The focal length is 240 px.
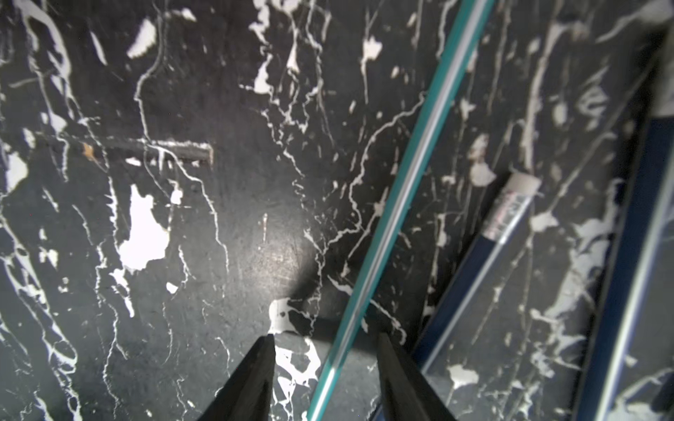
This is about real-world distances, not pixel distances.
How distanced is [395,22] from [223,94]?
0.194 ft

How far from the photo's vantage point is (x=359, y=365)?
101 millimetres

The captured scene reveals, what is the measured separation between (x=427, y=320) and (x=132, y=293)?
0.14 meters

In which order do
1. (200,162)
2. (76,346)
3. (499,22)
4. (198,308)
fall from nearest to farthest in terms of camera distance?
(499,22) < (200,162) < (198,308) < (76,346)

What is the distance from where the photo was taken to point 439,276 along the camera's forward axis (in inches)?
3.29

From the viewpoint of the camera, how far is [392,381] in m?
0.08

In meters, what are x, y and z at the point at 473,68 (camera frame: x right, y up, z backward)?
(0.041, 0.038, -0.066)

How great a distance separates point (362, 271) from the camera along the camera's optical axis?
0.09 m

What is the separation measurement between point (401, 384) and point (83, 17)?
6.41 inches

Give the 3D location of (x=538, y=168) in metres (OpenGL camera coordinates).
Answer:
(0.062, 0.012, -0.069)

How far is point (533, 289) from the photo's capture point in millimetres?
78

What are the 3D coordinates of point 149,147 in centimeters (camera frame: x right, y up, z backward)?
(-7.2, 2.5, -9.5)

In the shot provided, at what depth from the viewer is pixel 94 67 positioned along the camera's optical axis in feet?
0.30

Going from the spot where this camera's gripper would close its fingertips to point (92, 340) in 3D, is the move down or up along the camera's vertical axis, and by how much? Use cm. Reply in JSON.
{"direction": "down", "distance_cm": 1.9}

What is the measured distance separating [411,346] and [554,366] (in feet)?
0.16

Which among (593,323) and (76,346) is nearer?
(593,323)

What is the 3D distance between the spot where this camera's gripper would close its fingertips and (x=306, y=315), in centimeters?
1.5

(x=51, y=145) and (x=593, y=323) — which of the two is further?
(x=51, y=145)

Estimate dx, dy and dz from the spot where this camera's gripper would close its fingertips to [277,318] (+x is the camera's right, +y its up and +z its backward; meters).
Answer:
(-0.023, 0.008, -0.009)

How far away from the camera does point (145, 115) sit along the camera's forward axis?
0.09 metres

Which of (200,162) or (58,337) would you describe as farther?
(58,337)

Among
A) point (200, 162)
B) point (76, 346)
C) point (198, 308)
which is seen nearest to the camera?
point (200, 162)

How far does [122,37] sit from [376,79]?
3.65 inches

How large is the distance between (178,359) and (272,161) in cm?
11.6

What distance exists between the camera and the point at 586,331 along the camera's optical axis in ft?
0.26

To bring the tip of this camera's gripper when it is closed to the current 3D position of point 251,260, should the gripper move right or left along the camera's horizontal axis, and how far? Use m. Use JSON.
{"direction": "left", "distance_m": 0.032}

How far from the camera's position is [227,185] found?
9.2cm
